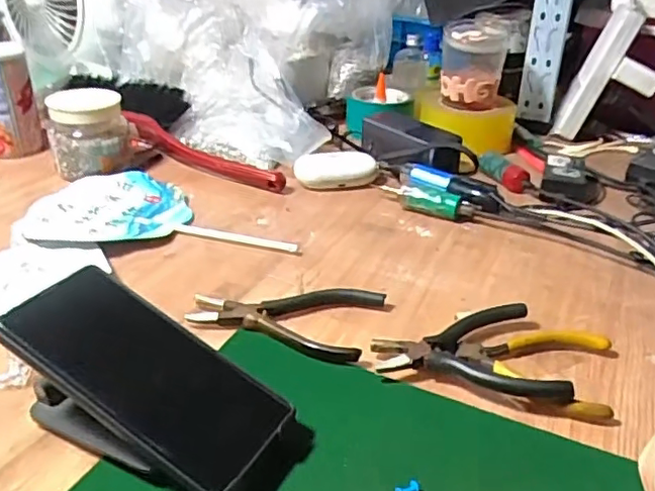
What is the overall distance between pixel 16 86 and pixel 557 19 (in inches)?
26.47

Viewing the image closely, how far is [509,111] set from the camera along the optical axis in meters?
0.791

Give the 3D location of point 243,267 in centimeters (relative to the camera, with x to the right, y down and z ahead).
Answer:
(-7.4, 1.9, 53.5)

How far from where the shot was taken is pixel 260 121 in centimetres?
76.1

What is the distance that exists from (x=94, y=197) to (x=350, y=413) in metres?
0.391

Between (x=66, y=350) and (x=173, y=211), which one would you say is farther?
(x=173, y=211)

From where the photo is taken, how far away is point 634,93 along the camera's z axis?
0.794 meters

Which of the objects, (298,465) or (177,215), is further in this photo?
(177,215)

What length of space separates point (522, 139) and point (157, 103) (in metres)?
0.487

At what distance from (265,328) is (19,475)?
0.575ft

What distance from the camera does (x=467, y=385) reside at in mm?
401

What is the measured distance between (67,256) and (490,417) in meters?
0.371

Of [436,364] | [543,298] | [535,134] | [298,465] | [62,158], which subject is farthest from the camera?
[535,134]

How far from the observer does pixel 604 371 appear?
1.373 ft

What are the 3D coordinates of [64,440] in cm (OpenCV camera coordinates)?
(-15.6, 11.6, 36.6)

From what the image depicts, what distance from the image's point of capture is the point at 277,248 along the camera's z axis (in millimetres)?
552

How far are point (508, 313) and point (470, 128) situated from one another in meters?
0.388

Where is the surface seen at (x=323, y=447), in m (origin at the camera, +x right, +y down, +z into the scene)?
(-0.002, 0.120, 0.358)

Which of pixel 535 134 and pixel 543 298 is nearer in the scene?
pixel 543 298

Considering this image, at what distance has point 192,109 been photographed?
78.4 cm

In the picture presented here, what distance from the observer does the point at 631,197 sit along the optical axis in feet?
2.158

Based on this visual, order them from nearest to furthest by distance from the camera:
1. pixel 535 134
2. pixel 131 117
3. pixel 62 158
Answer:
pixel 62 158, pixel 131 117, pixel 535 134

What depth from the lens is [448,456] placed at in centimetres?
35.5
